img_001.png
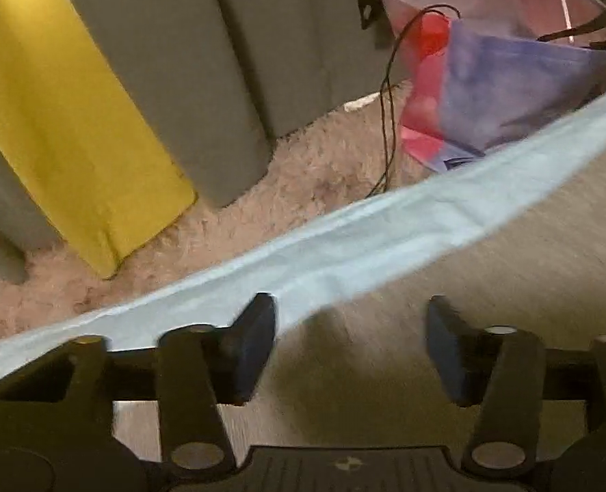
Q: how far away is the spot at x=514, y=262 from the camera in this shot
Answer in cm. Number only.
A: 18.6
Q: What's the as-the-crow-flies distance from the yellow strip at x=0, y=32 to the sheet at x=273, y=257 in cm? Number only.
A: 67.8
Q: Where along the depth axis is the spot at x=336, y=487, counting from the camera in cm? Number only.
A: 5.6
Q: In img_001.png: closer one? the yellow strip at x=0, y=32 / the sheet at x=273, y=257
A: sheet
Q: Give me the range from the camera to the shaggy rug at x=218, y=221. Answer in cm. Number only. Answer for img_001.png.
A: 95.9
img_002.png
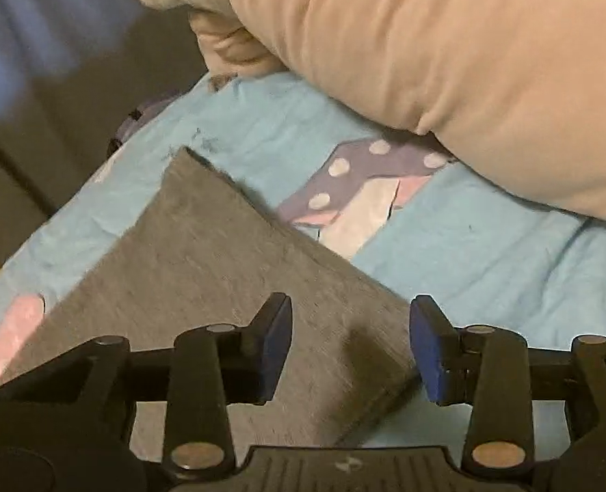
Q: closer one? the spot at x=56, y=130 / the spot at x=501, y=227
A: spot at x=501, y=227
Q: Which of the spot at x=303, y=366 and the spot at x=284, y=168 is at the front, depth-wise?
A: spot at x=303, y=366
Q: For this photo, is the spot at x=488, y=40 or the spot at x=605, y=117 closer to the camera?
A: spot at x=605, y=117
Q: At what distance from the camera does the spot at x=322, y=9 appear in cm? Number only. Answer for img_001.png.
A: 80.7
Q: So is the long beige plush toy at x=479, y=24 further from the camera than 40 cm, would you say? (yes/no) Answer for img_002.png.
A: no
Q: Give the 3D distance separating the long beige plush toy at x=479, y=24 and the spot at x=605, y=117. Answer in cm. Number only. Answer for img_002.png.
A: 7.6
